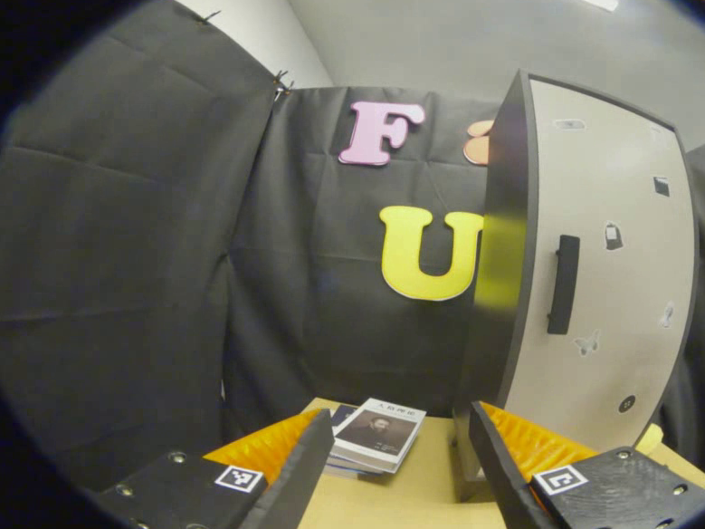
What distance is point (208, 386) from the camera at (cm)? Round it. The camera is separated from point (208, 386) by 76 cm.
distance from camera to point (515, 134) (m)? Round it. The camera sees point (515, 134) at a depth of 0.41 m.
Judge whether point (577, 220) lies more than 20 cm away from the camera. Yes
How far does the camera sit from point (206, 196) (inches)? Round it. Relative to the camera, point (206, 196) sits at a depth of 32 in.
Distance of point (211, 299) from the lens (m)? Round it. Seen from the camera, point (211, 299) lies at a depth of 0.83 m.
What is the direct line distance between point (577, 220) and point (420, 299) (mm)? Point (420, 299) lies at a distance from point (577, 220) of about 560 mm.
